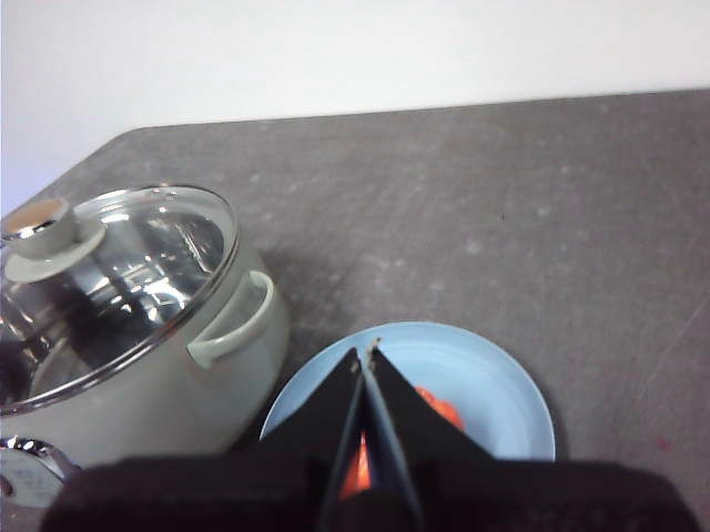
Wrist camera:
**Question:** Does the photo show a plate?
**Answer:** yes

